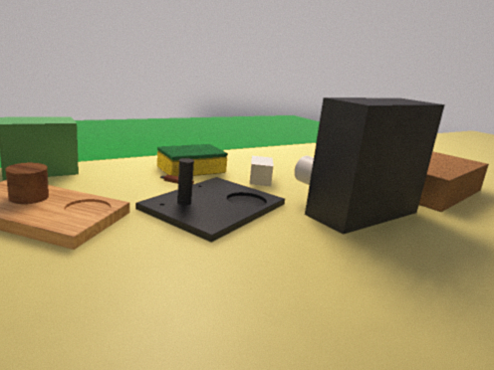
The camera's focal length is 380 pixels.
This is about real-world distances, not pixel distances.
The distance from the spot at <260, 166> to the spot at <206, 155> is 3.1 inches.
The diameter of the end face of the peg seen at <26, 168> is 1.5 inches.
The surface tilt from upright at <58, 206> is 89°.
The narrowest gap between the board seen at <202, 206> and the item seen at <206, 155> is 1.3 inches.
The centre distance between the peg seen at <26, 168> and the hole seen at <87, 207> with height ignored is 2.6 inches.
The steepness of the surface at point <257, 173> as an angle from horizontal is 90°.
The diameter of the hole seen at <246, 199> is 1.9 inches.
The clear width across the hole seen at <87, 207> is 1.8 inches.
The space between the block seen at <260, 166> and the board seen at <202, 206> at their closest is 1.2 inches.
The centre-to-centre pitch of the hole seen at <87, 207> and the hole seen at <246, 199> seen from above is 7.1 inches.
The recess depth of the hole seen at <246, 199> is 0.2 inches.
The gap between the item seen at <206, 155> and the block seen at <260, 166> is 1.4 inches.
